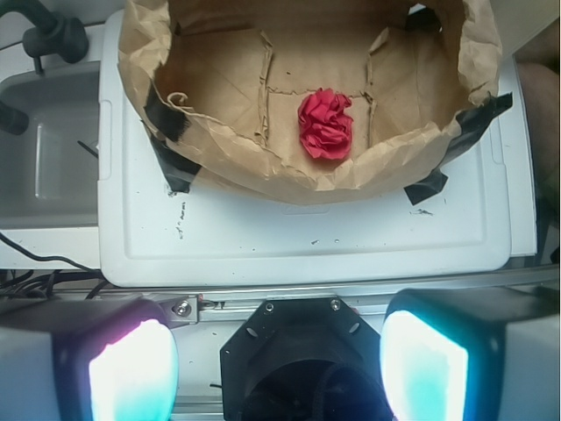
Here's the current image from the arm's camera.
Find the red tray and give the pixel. not in view
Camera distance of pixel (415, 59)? 10.9 inches
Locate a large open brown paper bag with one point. (228, 153)
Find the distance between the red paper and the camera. 9.7 inches
